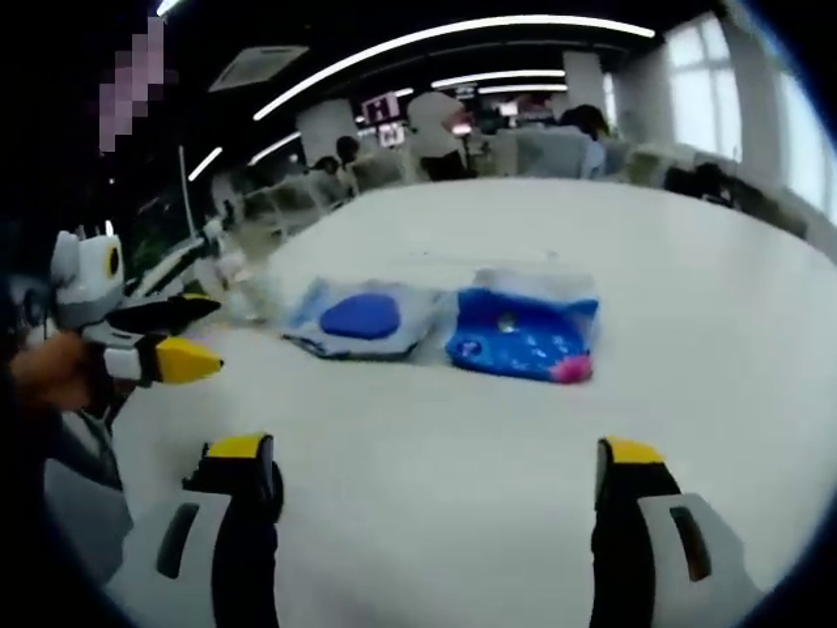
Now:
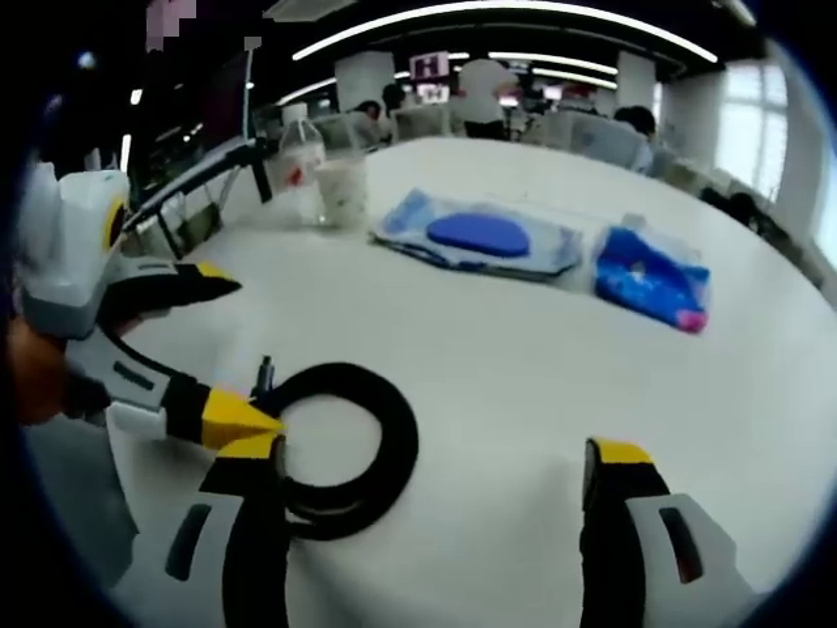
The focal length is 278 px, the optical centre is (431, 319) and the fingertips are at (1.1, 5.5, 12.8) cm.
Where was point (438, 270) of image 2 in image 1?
[323, 361]
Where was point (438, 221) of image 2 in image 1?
[329, 310]
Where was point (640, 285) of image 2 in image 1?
[503, 343]
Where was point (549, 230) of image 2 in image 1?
[424, 299]
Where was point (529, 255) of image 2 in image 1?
[395, 333]
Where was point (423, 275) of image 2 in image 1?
[311, 368]
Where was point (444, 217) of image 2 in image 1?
[335, 305]
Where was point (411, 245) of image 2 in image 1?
[304, 339]
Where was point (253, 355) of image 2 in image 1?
[188, 451]
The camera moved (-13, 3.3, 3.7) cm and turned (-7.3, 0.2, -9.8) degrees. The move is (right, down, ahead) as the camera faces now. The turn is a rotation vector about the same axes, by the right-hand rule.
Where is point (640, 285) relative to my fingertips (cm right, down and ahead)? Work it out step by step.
Same point in image 1: (503, 343)
Lens distortion: too large to triangulate
Estimated depth ≈ 20.2 cm
Right of the camera ≈ 19.2 cm
Down from the camera ≈ -3.1 cm
From the fingertips = (right, down, depth) − fingertips = (19.2, -3.1, 20.2) − (1.1, 5.5, 12.8) = (18.1, -8.6, 7.4) cm
Is that point where the fingertips would close? no
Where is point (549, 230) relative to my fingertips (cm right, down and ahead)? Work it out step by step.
Same point in image 1: (424, 299)
Lens distortion: too large to triangulate
Estimated depth ≈ 27.2 cm
Right of the camera ≈ 12.8 cm
Down from the camera ≈ -9.6 cm
From the fingertips = (right, down, depth) − fingertips = (12.8, -9.6, 27.2) − (1.1, 5.5, 12.8) = (11.7, -15.1, 14.4) cm
Is that point where the fingertips would close? no
